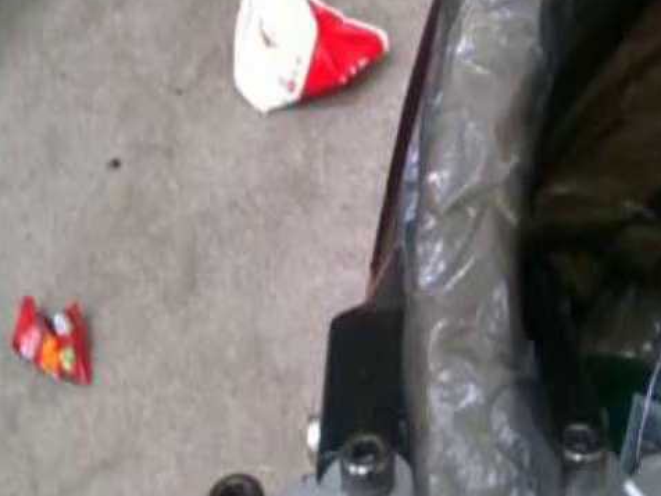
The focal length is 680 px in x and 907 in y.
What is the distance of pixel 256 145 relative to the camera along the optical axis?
67.0cm

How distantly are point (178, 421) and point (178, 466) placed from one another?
29 mm

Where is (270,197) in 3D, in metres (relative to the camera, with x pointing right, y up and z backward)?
(-0.054, 0.034, -0.638)

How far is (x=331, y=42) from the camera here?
0.659 metres

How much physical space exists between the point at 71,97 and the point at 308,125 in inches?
10.17

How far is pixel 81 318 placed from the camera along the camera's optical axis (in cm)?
60.4

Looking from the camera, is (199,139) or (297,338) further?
(199,139)

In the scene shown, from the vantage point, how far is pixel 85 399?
57.5cm

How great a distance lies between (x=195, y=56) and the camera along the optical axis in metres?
0.734

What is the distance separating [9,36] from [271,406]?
0.477 meters

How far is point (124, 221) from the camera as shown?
65.1cm

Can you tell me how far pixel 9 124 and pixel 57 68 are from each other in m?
0.069

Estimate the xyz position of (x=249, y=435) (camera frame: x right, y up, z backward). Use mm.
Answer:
(-63, -111, -537)

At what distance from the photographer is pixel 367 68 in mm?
687

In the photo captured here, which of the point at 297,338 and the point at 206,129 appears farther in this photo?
the point at 206,129

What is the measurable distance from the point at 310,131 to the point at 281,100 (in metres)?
0.038

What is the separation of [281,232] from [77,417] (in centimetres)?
20.6

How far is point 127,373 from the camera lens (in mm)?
580

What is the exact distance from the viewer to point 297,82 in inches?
26.12

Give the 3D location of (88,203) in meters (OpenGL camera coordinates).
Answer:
(-0.229, 0.031, -0.664)
